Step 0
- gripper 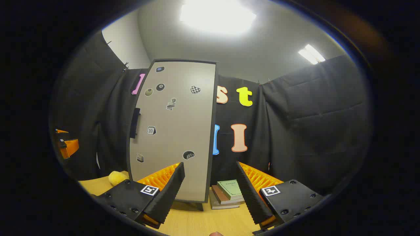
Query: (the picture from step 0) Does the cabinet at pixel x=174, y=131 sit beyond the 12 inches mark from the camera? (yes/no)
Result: yes
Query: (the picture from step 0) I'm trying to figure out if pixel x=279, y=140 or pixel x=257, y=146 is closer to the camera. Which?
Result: Closer: pixel x=279, y=140
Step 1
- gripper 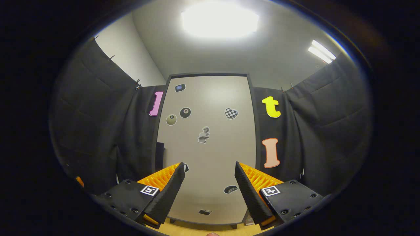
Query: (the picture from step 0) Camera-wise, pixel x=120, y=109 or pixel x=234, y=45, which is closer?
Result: Going with pixel x=120, y=109.
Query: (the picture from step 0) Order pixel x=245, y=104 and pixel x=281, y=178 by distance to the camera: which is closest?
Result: Pixel x=281, y=178, it seems.
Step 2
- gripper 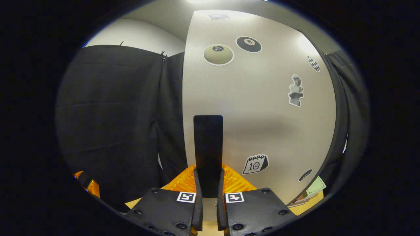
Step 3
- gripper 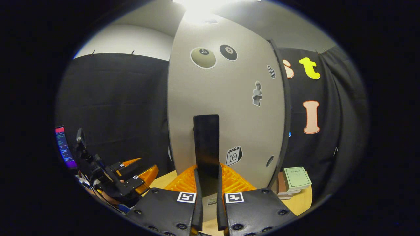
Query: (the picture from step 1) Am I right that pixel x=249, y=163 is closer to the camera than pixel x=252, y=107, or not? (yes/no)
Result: yes
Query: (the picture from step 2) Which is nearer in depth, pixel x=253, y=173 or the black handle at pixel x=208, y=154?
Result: Looks like the black handle at pixel x=208, y=154.
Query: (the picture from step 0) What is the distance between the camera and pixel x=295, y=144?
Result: 20.7 inches from the camera.
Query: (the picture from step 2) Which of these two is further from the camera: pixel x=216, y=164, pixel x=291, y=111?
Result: Probably pixel x=291, y=111.
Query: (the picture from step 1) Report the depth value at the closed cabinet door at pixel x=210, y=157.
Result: It's roughly 13.0 inches from the lens.
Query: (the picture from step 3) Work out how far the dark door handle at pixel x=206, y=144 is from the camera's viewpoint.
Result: Roughly 4.5 inches from the viewpoint.
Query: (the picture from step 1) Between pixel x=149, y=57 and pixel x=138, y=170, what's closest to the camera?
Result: That's pixel x=138, y=170.
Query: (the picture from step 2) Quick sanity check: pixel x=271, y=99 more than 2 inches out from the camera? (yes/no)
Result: yes
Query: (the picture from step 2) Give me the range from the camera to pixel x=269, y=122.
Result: Its depth is about 5.8 inches.
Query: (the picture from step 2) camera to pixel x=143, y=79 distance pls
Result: Roughly 23.2 inches.
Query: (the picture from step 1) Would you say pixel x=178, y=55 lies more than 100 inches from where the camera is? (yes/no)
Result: no
